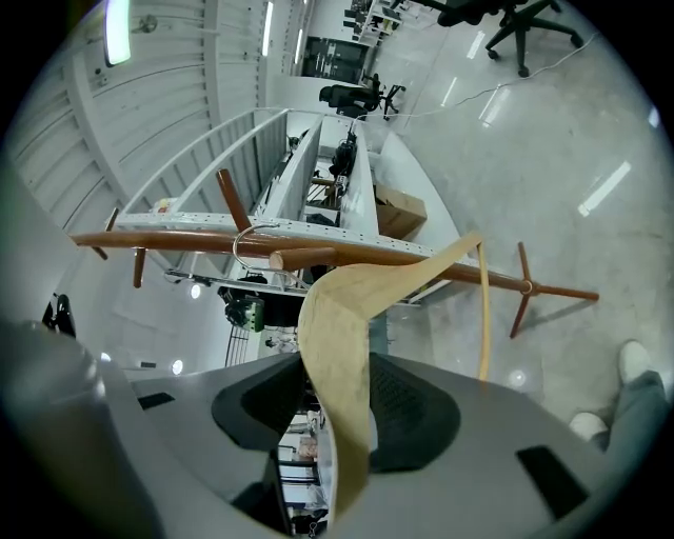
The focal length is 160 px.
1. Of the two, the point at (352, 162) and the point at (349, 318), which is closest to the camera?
the point at (349, 318)
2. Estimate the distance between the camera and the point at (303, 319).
9.5 cm
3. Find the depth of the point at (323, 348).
9.0 cm
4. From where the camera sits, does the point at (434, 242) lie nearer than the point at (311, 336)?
no
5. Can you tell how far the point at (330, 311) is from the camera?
9.7 cm
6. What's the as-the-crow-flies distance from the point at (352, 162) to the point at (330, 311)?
138.2 cm
